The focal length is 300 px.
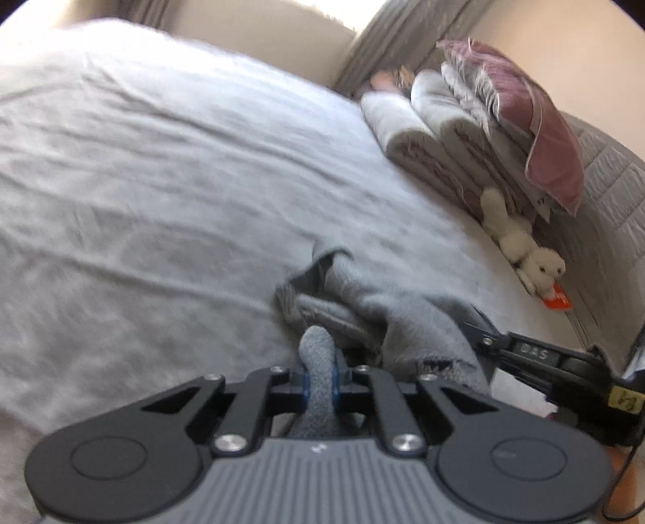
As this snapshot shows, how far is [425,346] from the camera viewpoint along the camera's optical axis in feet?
0.483

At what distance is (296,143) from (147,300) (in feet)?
1.289

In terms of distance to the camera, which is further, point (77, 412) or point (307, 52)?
point (307, 52)

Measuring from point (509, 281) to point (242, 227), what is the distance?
21.69 inches

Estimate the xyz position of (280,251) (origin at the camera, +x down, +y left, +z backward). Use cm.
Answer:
(-2.7, 3.2, -25.6)

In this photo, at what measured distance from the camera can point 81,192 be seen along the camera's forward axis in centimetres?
18.2

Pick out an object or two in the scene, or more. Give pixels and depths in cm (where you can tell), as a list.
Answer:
- pink pillow (524,120): 48.0 cm
- grey knitted garment (374,306): 16.6 cm
- padded headboard (604,208)
- white plush toy (524,250): 61.6 cm
- orange tag (558,300): 62.2 cm

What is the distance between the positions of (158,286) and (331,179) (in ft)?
1.045

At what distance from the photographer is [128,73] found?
389 mm

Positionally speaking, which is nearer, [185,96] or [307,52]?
[185,96]

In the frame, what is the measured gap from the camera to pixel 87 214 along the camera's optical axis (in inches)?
6.83

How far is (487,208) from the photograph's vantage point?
0.668m

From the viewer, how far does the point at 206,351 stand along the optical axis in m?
0.162

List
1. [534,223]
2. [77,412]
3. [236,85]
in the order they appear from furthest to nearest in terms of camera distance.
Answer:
[534,223], [236,85], [77,412]

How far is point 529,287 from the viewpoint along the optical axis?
1.862 ft

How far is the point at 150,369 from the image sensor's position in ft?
0.452

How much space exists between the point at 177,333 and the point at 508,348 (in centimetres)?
20.2

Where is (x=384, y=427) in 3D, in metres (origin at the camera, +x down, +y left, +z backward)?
(0.034, -0.015, -0.064)
